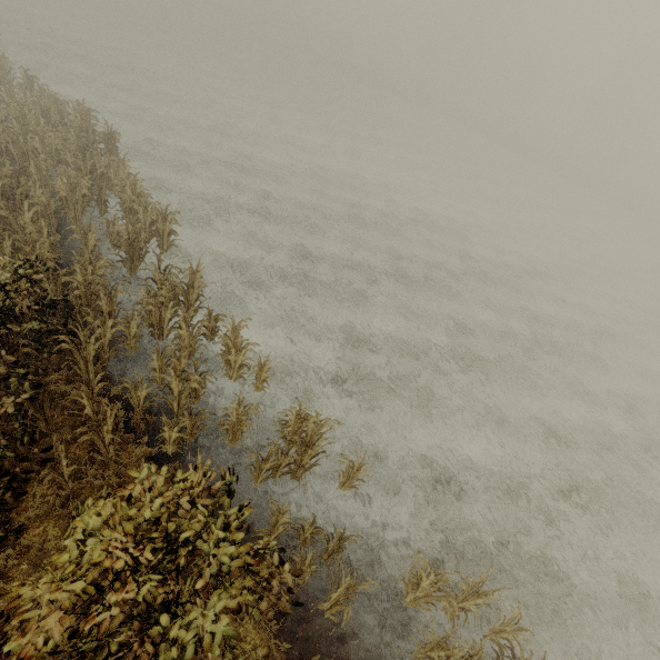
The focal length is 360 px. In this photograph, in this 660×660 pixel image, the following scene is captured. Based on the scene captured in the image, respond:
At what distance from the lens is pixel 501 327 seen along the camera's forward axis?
15.5 metres

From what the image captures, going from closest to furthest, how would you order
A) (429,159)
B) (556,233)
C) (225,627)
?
(225,627) → (556,233) → (429,159)

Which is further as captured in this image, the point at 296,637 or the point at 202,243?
the point at 202,243

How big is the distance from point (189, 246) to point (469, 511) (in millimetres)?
12489

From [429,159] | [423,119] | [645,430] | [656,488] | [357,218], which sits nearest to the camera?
[656,488]

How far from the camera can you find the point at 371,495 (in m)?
8.37

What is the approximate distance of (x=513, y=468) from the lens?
10.1 meters

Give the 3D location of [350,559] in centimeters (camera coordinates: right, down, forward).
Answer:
(43, 469, 723)

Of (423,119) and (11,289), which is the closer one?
(11,289)

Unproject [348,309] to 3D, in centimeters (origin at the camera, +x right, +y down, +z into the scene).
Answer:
(70, -77, 1330)

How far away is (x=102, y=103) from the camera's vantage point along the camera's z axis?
68.5 feet

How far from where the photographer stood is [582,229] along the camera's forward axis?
3222 centimetres

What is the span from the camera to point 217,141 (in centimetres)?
2183

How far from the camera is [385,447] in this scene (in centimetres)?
943

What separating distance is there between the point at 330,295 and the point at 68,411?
8.86 m

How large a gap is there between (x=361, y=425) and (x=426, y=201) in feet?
66.4

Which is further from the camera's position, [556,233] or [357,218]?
[556,233]

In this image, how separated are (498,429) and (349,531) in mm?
6073

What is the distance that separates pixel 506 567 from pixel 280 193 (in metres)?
17.9
